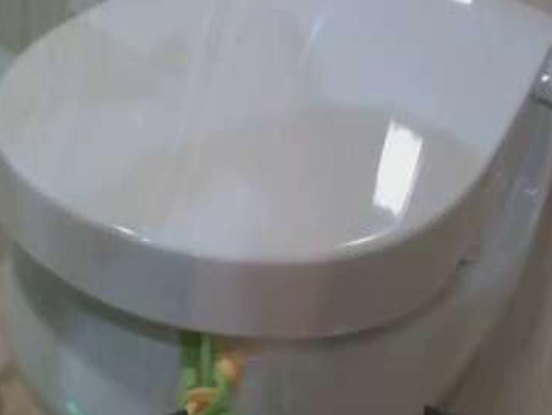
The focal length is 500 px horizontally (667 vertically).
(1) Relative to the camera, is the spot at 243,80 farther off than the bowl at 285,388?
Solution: Yes.
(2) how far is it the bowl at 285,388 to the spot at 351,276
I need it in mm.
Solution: 65mm.
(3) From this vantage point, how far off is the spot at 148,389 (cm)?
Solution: 29.1cm.
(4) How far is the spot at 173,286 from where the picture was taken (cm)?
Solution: 26.1cm.
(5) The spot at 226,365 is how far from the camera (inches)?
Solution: 10.9in.
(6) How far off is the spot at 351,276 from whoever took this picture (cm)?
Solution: 28.3cm.
